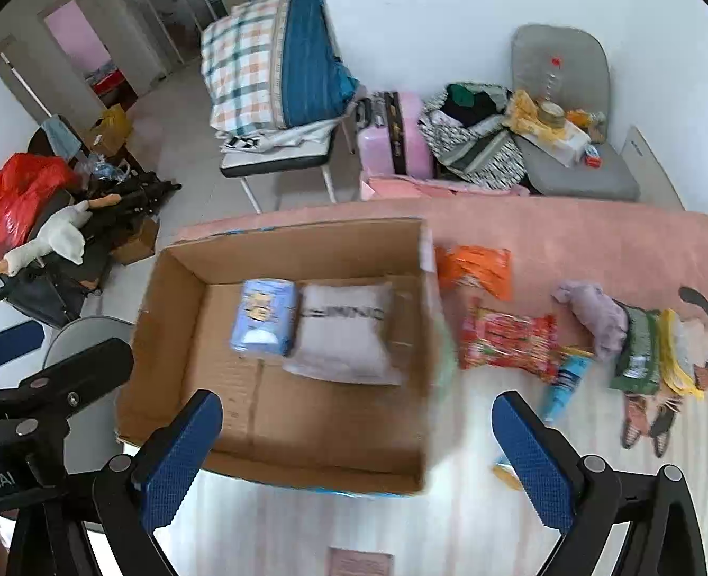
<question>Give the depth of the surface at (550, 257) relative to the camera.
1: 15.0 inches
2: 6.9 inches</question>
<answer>1: 15.0 inches</answer>
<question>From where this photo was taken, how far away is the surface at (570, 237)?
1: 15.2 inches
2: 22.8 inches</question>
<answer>1: 15.2 inches</answer>
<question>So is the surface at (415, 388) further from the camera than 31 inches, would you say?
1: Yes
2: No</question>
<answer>2: No</answer>
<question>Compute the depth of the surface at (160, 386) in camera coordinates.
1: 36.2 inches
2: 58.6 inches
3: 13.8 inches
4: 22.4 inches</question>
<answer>3: 13.8 inches</answer>
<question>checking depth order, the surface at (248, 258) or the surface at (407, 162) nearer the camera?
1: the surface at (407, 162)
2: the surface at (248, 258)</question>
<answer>2: the surface at (248, 258)</answer>
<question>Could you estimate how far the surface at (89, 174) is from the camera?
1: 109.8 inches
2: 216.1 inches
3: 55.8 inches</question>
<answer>3: 55.8 inches</answer>
